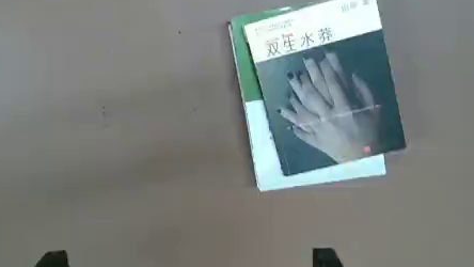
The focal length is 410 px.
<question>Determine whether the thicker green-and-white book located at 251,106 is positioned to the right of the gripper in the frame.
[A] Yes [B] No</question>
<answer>A</answer>
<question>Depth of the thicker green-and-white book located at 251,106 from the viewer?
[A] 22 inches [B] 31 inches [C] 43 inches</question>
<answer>A</answer>
